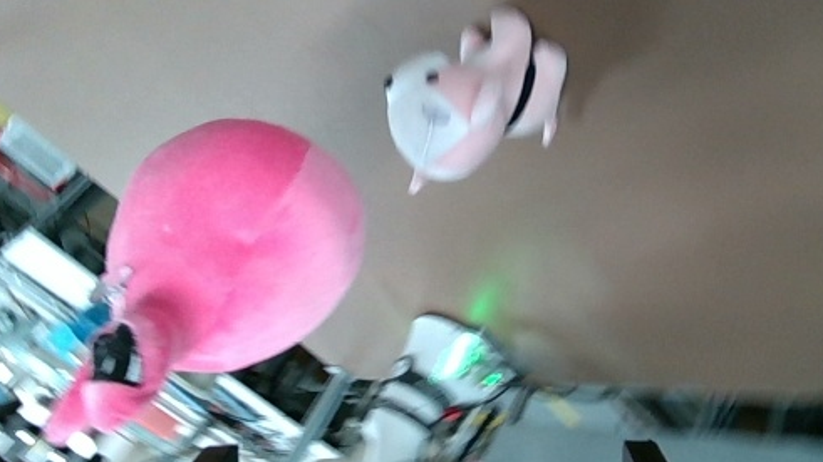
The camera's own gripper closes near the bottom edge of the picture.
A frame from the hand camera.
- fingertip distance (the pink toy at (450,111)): 415mm
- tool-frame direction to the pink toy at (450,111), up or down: up
